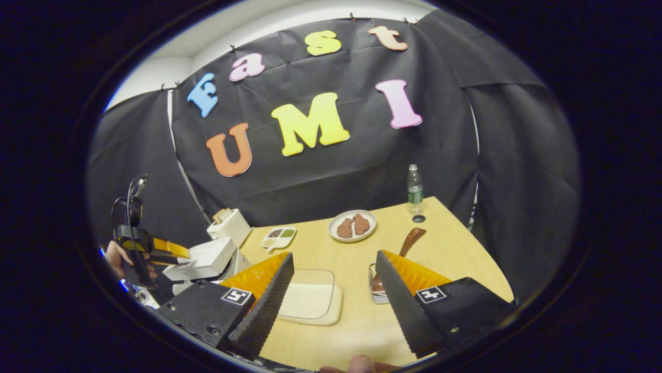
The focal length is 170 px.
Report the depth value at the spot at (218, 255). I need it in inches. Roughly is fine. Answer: It's roughly 13 in from the lens.
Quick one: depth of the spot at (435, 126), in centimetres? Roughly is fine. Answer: Looks like 69 cm.
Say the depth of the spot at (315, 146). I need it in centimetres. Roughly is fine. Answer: Close to 80 cm.
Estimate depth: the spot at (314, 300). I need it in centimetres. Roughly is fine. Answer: Around 33 cm.
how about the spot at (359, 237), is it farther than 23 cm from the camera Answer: yes
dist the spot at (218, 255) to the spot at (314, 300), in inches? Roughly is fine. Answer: Somewhere around 11 in.
